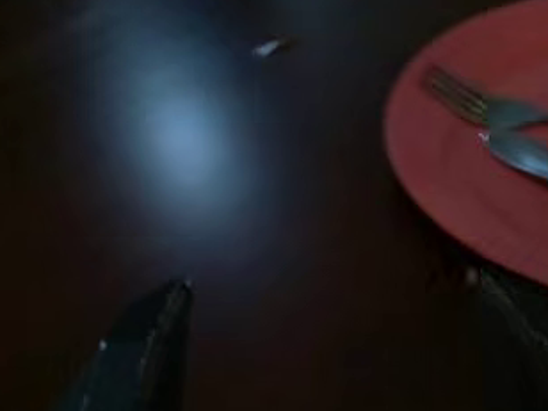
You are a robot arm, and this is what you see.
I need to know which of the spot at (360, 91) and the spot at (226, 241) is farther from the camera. the spot at (360, 91)
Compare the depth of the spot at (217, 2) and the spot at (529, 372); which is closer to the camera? the spot at (529, 372)
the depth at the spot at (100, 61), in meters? 0.459 meters
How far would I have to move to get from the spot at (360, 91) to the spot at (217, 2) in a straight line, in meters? 0.155 meters
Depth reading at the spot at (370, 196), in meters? 0.315 meters
